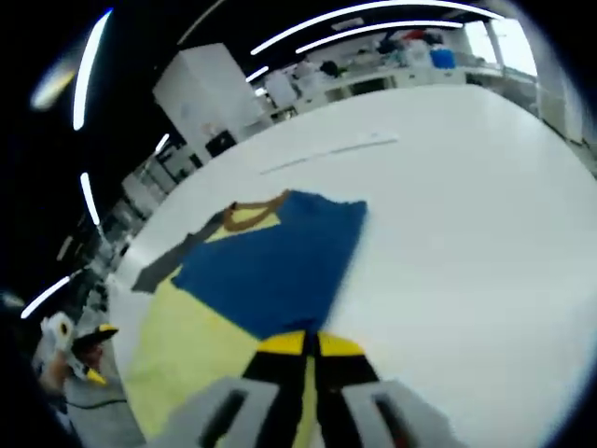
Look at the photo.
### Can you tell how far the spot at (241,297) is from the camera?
roughly 182 mm

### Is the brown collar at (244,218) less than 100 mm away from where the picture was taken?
no

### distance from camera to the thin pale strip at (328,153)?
roughly 332 mm

